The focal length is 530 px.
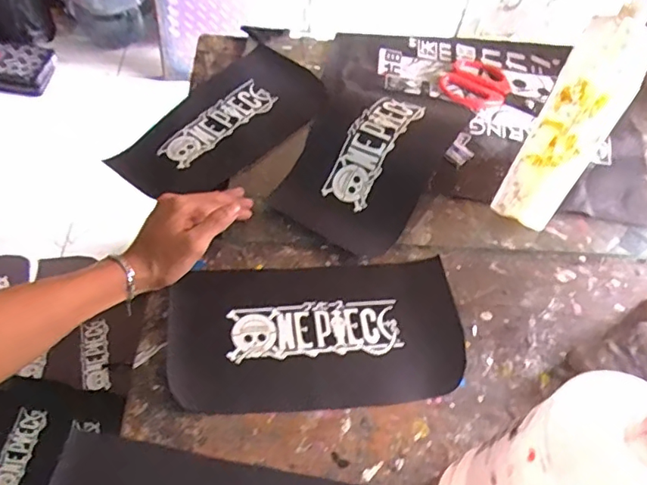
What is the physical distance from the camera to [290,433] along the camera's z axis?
1.464 ft

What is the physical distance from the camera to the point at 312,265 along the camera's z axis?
55.4 centimetres

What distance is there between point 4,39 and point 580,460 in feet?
5.334

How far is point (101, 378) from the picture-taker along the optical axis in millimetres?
1064

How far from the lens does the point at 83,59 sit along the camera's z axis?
1479mm

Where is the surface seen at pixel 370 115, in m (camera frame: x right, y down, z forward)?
(0.052, -0.143, 0.599)

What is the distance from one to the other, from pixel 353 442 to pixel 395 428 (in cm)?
4.0

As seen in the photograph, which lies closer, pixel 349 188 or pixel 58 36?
pixel 349 188

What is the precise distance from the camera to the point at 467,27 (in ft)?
6.021

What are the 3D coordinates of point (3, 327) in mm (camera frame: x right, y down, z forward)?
(-223, 60, 355)

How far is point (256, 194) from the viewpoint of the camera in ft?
1.903

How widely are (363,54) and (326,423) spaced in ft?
1.692

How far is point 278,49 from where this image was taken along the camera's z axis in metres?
0.730

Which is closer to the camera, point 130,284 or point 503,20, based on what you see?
point 130,284

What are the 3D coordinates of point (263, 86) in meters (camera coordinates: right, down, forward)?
(-0.078, -0.201, 0.683)

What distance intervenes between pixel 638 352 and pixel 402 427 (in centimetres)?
23.7

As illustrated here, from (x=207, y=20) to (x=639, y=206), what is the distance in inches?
47.73

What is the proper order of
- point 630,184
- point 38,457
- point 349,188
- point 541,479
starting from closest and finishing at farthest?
point 541,479
point 349,188
point 630,184
point 38,457

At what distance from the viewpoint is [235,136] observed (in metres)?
0.640

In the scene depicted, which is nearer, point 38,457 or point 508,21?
point 38,457

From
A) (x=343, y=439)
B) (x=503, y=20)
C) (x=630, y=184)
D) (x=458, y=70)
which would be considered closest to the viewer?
(x=343, y=439)

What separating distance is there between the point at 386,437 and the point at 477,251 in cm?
23.4

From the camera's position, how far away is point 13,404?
986 millimetres
